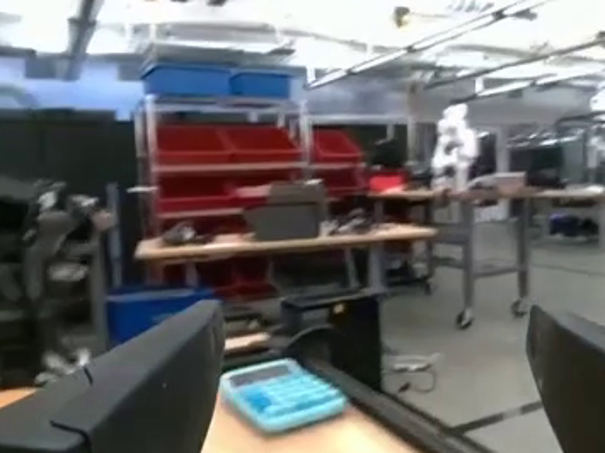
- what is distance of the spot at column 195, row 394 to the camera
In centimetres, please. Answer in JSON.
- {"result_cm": 8.8}
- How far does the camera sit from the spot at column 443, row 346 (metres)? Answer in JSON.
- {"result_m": 3.423}
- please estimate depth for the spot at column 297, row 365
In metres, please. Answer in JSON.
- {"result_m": 0.745}
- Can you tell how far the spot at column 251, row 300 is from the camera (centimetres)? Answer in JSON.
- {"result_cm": 349.7}
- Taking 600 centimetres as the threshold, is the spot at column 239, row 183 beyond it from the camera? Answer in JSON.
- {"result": false}
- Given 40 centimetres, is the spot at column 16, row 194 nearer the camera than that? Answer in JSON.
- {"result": false}
